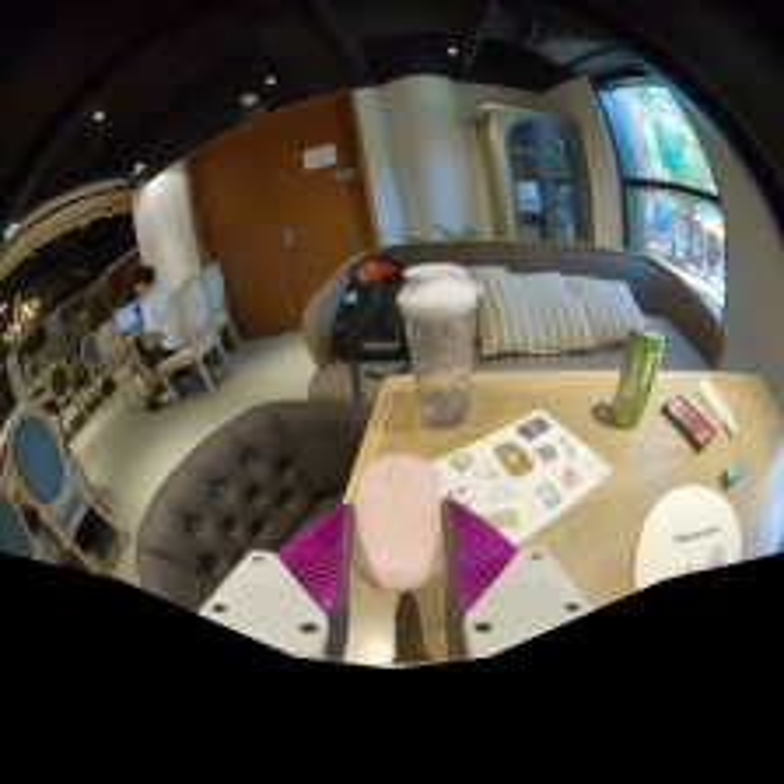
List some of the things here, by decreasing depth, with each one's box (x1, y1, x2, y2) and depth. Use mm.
1. black backpack: [332, 259, 410, 402]; 1144 mm
2. striped pillow: [472, 270, 598, 357]; 1052 mm
3. striped pillow: [567, 276, 644, 346]; 983 mm
4. brown tufted armchair: [136, 402, 371, 609]; 581 mm
5. sticker sheet: [434, 410, 612, 546]; 341 mm
6. clear plastic shaker bottle: [399, 262, 480, 427]; 325 mm
7. green can: [612, 322, 665, 427]; 288 mm

